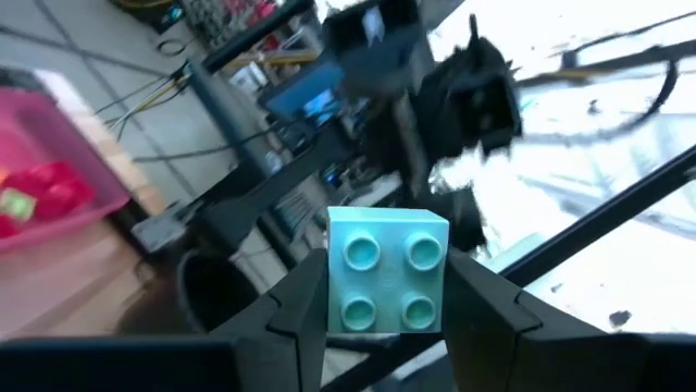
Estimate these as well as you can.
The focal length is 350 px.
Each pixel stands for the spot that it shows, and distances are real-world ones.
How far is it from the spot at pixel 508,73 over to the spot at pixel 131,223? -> 57.9cm
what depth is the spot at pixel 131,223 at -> 56.5cm
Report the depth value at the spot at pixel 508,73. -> 24.7cm
